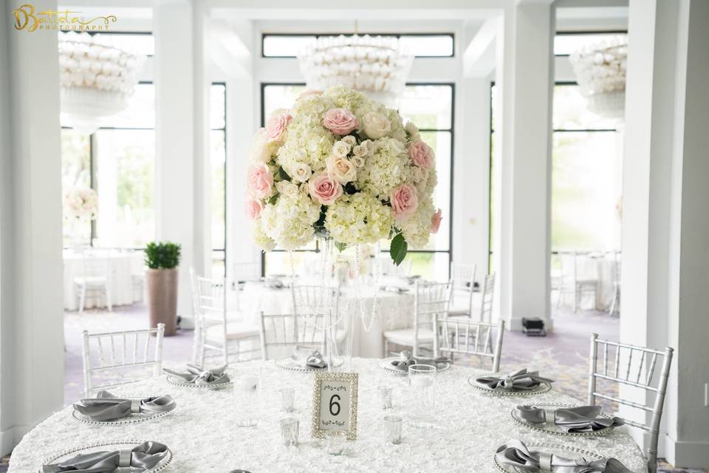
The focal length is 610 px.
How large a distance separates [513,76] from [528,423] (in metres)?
6.38

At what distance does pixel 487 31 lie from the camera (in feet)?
28.2

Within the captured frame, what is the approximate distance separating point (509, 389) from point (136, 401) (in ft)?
4.96

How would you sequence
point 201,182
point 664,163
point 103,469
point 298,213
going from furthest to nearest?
point 201,182
point 664,163
point 298,213
point 103,469

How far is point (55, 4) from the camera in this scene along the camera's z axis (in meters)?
4.15

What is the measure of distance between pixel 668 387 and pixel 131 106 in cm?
1037

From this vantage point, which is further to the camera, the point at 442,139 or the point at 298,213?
the point at 442,139

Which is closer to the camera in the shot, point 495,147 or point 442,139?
point 495,147

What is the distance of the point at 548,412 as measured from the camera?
2.24 metres

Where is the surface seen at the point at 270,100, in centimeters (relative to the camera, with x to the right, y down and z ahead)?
(-158, -256, 1141)

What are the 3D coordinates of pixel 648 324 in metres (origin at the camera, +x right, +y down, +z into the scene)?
(1.85, 0.55, 3.82)

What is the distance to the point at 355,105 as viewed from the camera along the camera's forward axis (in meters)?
2.18

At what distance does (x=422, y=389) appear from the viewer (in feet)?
6.77

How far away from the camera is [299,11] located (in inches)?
314

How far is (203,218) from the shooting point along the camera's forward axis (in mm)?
8031

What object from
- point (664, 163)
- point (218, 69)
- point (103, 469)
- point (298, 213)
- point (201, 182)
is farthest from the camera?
point (218, 69)

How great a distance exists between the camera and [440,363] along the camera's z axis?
294 centimetres

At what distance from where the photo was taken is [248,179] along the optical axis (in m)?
2.19

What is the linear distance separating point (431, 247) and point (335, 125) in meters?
9.79

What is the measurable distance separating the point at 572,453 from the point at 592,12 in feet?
24.8

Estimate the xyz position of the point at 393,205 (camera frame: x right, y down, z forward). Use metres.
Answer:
(0.13, -0.11, 2.08)

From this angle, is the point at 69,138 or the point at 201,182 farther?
the point at 69,138

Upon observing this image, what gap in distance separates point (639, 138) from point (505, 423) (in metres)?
2.47
